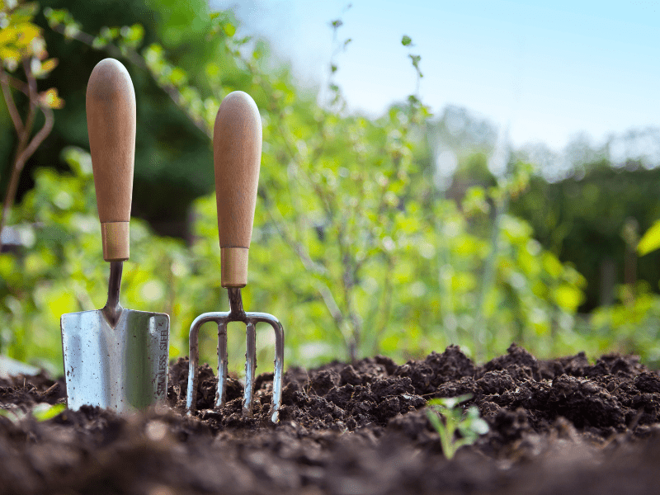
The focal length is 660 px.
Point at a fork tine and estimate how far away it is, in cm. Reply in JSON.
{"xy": [249, 367], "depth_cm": 46.7}
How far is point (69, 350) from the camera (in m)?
0.48
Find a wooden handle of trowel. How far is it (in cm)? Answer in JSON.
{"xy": [112, 151], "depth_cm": 47.1}
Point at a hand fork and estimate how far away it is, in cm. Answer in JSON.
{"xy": [235, 249], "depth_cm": 46.5}
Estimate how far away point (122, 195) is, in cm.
47.8
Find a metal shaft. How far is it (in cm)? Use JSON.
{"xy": [114, 294], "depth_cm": 49.8}
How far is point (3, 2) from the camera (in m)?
0.60
